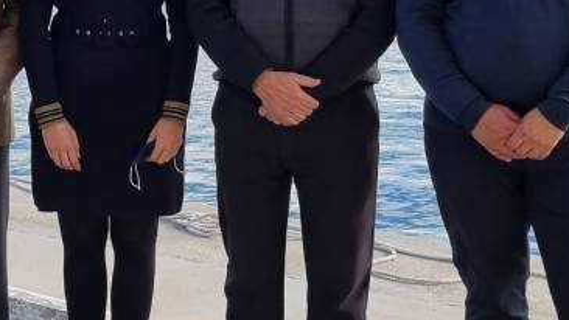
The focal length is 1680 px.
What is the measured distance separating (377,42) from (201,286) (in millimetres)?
2110

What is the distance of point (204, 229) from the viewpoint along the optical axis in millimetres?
6761

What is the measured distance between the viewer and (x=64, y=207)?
419 centimetres

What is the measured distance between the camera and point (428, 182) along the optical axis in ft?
37.8

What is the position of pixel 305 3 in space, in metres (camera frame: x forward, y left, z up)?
(3.98, -0.05, 0.37)

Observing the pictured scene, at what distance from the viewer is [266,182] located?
412cm

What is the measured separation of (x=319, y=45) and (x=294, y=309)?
1.81 m

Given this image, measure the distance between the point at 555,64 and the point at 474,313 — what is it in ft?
2.12

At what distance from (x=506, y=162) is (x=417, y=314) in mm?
1788

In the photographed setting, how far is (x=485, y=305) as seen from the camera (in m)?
3.96

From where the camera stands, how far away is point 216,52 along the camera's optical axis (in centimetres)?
399

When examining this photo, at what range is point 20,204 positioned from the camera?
7318 millimetres

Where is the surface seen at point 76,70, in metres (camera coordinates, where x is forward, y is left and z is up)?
(4.11, 0.51, 0.22)

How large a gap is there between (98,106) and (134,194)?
24 cm

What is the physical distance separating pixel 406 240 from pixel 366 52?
2874 millimetres

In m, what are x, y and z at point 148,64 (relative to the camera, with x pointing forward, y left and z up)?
(4.12, 0.34, 0.24)

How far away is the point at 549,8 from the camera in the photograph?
12.2ft

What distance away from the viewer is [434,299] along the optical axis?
5.78m

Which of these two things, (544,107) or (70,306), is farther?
(70,306)
